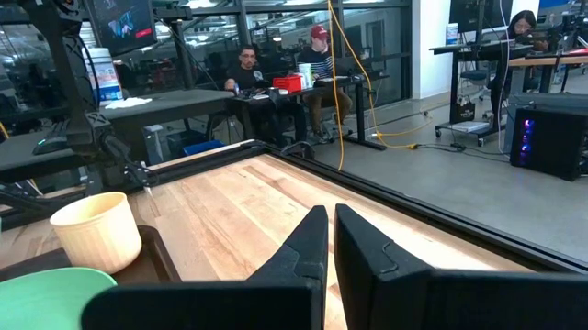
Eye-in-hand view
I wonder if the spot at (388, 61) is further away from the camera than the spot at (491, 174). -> Yep.
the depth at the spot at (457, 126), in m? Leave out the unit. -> 3.183
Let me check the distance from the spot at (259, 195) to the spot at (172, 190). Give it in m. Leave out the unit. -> 0.222
